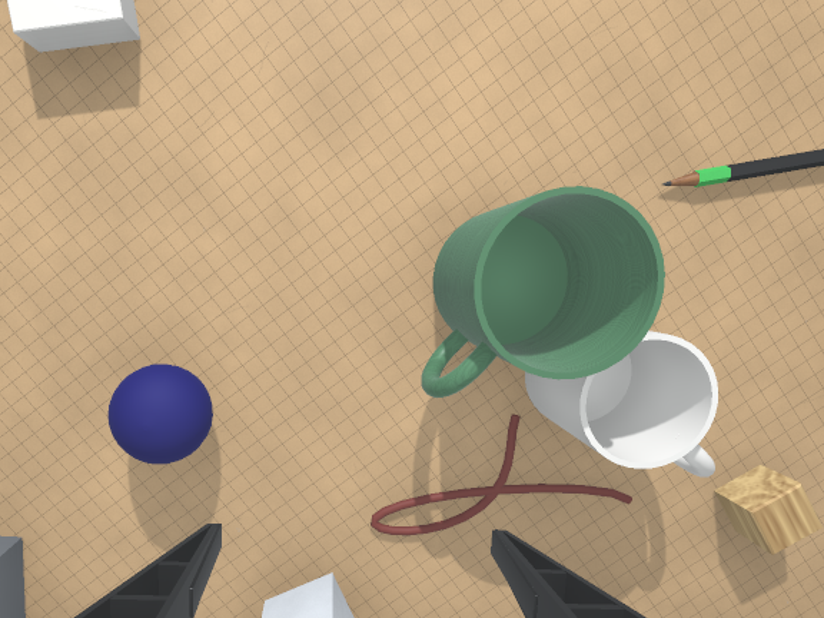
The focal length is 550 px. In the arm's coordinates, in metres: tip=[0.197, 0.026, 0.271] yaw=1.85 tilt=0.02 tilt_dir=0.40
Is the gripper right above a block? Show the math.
Block: at (70, 10)
Where the gripper would land: (341, 394)
Offset right in the picture ≈ -0.145 m
Offset up in the picture ≈ 0.202 m
Picture right, in the arm's axes = (cos(yaw), sin(yaw)) = (cos(1.85), sin(1.85)) = (-0.276, 0.961)
Picture up, in the arm's axes = (-sin(yaw), cos(yaw)) = (-0.961, -0.276)
Move = offset right · picture right + offset up · picture up = -0.145 · (-0.276, 0.961) + 0.202 · (-0.961, -0.276) = (-0.154, -0.195) m
New position = tip + move = (0.197, 0.026) + (-0.154, -0.195) = (0.043, -0.169) m
Distance to move = √((-0.154)² + (-0.195)²) = 0.248 m
Lined up (within 0.02 m)? 0.248 ≥ 0.02, so no
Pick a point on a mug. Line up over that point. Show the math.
Mug: at (547, 288)
Where the gripper would land: (341, 394)
Offset right in the picture ≈ 0.121 m
Offset up in the picture ≈ 0.069 m
Picture right, in the arm's axes = (cos(yaw), sin(yaw)) = (cos(1.85), sin(1.85)) = (-0.276, 0.961)
Picture up, in the arm's axes = (-sin(yaw), cos(yaw)) = (-0.961, -0.276)
Move = offset right · picture right + offset up · picture up = 0.121 · (-0.276, 0.961) + 0.069 · (-0.961, -0.276) = (-0.100, 0.097) m
New position = tip + move = (0.197, 0.026) + (-0.100, 0.097) = (0.097, 0.123) m
Distance to move = √((-0.100)² + 0.097²) = 0.139 m
Lined up already (within 0.02 m)? 0.139 ≥ 0.02, so no
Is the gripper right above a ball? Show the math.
Ball: at (160, 414)
Where the gripper would land: (341, 394)
Offset right in the picture ≈ -0.095 m
Offset up in the picture ≈ -0.001 m
Picture right, in the arm's axes = (cos(yaw), sin(yaw)) = (cos(1.85), sin(1.85)) = (-0.276, 0.961)
Picture up, in the arm's axes = (-sin(yaw), cos(yaw)) = (-0.961, -0.276)
Move = offset right · picture right + offset up · picture up = -0.095 · (-0.276, 0.961) + (-0.001) · (-0.961, -0.276) = (0.027, -0.091) m
New position = tip + move = (0.197, 0.026) + (0.027, -0.091) = (0.224, -0.065) m
Distance to move = √(0.027² + (-0.091)²) = 0.095 m
Lined up (within 0.02 m)? 0.095 ≥ 0.02, so no
